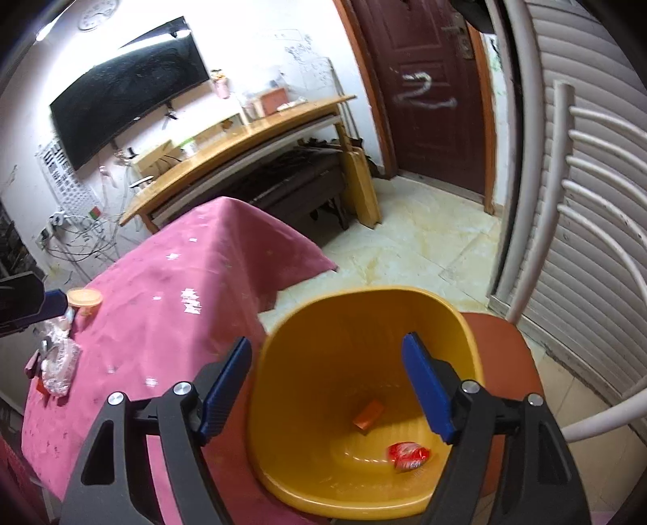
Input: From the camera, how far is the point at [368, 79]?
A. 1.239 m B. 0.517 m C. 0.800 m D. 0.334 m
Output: A
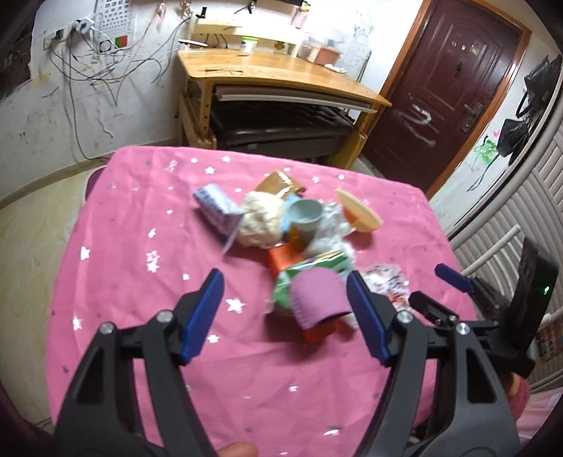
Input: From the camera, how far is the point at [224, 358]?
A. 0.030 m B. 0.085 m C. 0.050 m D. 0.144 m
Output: D
